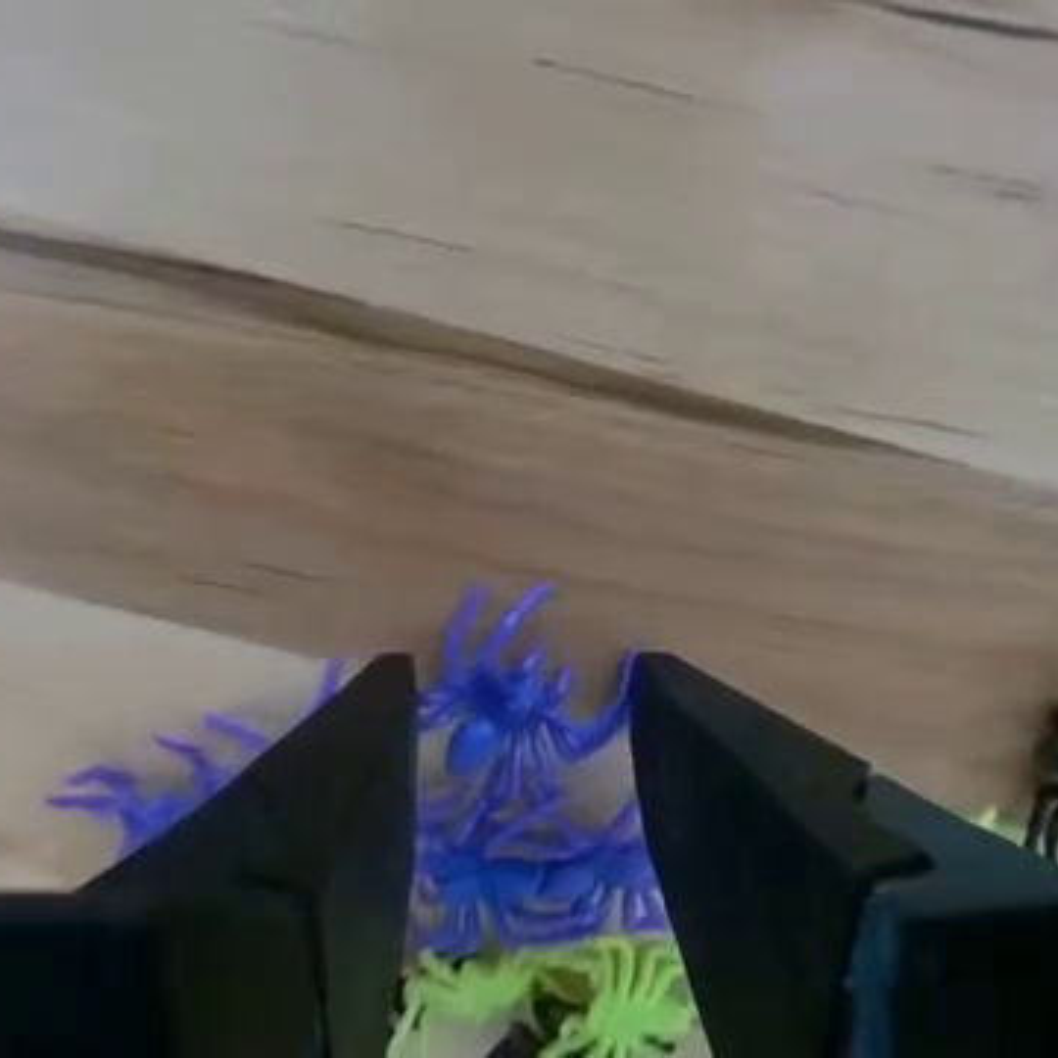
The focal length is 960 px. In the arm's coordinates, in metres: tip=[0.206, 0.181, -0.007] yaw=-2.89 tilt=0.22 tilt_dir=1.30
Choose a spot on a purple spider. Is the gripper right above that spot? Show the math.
Purple spider: pixel (498, 695)
Going straight down, the gripper lands at: (540, 677)
Gap right in the image ≈ -0.005 m
Gap up in the image ≈ -0.003 m
Image right, in the arm's axes = (cos(yaw), sin(yaw)) = (cos(-2.89), sin(-2.89)) = (-0.969, -0.249)
Image up, in the arm's axes = (-sin(yaw), cos(yaw)) = (0.249, -0.969)
Move = gap right × image right + gap up × image up = -0.005 × (-0.969, -0.249) + (-0.003) × (0.249, -0.969) = (0.004, 0.004) m
Goal = tip + move = (0.206, 0.181) + (0.004, 0.004) = (0.210, 0.185) m
Distance to move = √(0.004² + 0.004²) = 0.006 m
Lined up (within 0.02 m)? 0.006 < 0.02, so yes
